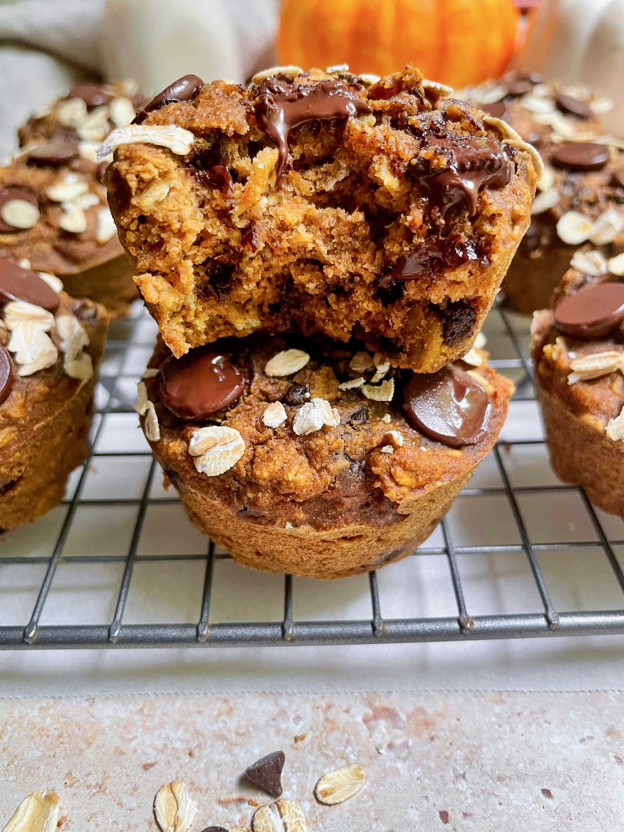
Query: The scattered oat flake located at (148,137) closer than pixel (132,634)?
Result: yes
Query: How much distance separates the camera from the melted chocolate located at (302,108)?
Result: 15.4 cm
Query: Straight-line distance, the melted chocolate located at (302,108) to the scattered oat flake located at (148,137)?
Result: 2.6 cm
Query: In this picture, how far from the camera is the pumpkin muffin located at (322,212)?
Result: 15.9 cm
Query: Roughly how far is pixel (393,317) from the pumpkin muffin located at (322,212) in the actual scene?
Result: 2.2 cm
